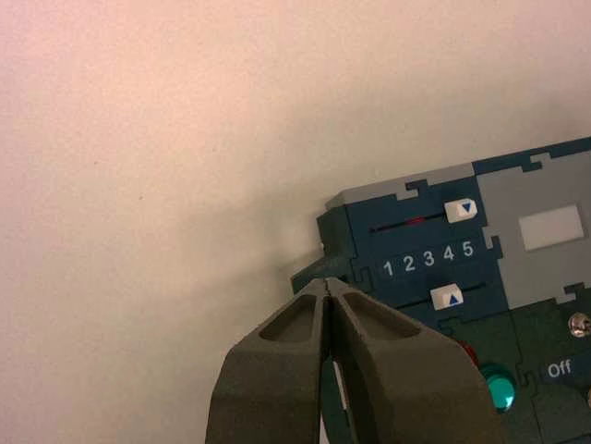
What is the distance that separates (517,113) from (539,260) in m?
0.173

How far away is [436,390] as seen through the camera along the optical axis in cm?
7.0

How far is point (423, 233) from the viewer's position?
0.282 metres

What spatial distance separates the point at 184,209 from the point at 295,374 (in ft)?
0.976

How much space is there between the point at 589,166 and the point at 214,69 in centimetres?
32.0

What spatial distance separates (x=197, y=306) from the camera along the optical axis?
0.348 m

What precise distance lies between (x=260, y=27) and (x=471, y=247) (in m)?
0.271

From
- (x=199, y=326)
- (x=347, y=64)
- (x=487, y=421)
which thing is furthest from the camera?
(x=347, y=64)

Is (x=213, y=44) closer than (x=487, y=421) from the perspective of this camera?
No

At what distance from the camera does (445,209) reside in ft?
0.921

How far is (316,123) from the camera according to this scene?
0.371m

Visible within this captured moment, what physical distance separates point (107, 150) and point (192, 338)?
0.180m

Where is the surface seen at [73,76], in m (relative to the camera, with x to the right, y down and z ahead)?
(-0.197, -0.129, 0.355)

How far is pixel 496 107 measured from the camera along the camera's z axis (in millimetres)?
388

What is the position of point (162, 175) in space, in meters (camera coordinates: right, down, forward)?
(-0.118, -0.041, 0.355)

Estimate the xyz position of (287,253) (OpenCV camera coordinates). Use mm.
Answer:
(-7, 29, 359)

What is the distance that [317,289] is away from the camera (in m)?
0.124

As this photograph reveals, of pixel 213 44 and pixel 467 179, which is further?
pixel 213 44

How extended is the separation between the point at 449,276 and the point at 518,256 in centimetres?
5.5

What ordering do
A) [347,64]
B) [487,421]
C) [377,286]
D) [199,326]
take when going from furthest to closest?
[347,64], [199,326], [377,286], [487,421]

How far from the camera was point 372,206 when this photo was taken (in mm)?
280

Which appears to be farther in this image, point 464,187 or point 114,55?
point 114,55

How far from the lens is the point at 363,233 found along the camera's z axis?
0.912ft
